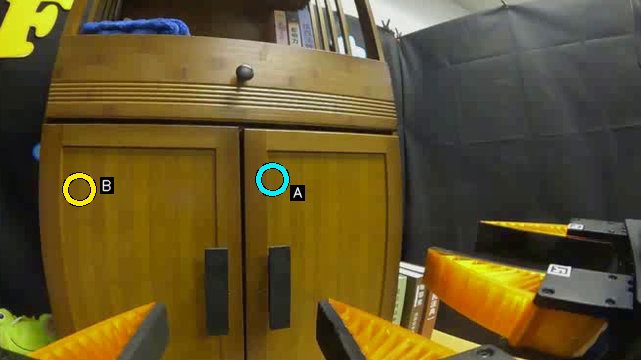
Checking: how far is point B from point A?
27.0 cm
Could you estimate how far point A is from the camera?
44.2 cm
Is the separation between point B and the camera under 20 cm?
No
